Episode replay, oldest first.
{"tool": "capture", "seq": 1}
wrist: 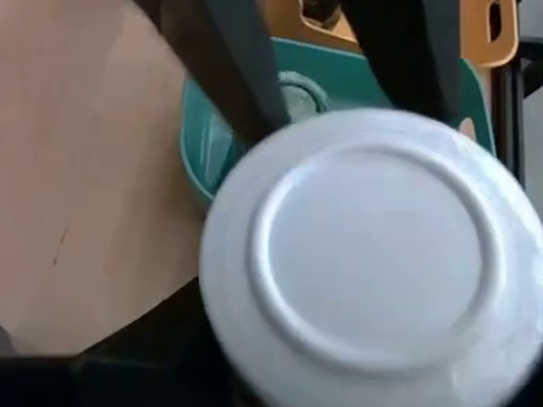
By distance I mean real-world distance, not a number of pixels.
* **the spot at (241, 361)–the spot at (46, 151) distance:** 29.2 centimetres
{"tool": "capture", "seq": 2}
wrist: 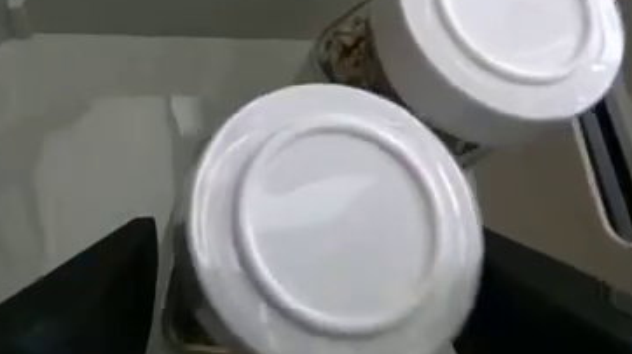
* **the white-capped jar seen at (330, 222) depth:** 8.2 centimetres
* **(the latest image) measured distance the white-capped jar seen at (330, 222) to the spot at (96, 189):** 12.0 centimetres
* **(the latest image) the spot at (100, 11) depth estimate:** 17.7 centimetres
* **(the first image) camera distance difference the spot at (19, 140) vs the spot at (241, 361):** 24.5 centimetres
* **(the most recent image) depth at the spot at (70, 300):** 6.8 centimetres
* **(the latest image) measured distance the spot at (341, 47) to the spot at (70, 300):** 7.7 centimetres
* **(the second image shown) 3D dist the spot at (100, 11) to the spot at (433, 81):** 12.7 centimetres
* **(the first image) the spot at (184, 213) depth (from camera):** 31.0 centimetres
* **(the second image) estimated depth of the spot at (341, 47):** 12.1 centimetres
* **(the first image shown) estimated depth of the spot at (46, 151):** 30.0 centimetres
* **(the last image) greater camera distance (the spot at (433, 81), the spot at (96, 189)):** the spot at (96, 189)
